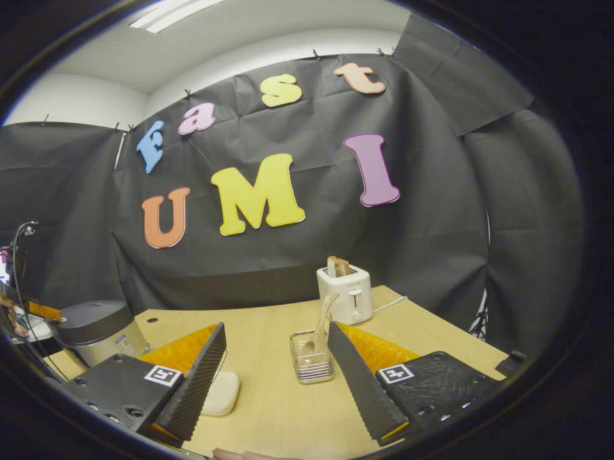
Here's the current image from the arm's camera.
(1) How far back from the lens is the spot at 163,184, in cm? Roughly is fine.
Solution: 85 centimeters
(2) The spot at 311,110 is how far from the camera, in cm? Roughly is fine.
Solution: 79 centimeters
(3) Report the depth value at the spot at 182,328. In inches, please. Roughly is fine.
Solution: 24 inches
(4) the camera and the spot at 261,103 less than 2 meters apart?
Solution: Yes
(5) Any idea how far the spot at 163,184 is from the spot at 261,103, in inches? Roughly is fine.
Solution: 26 inches
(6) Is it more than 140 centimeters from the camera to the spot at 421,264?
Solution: No
